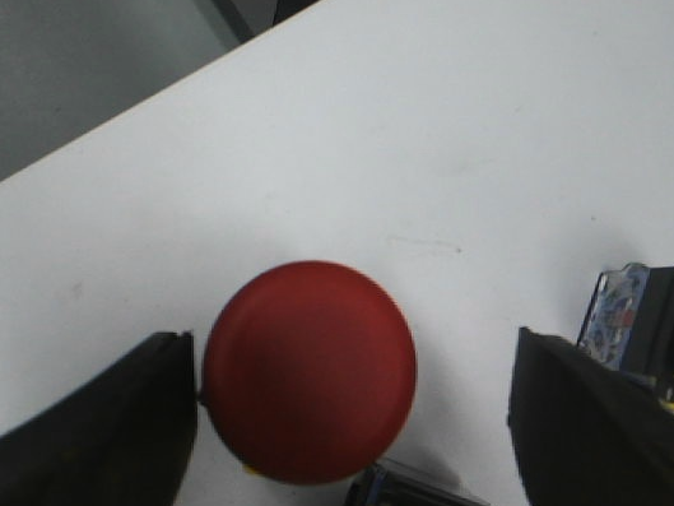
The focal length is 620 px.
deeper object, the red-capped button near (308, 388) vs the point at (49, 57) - the point at (49, 57)
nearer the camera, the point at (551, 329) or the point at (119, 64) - the point at (551, 329)
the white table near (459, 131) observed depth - 201 millimetres
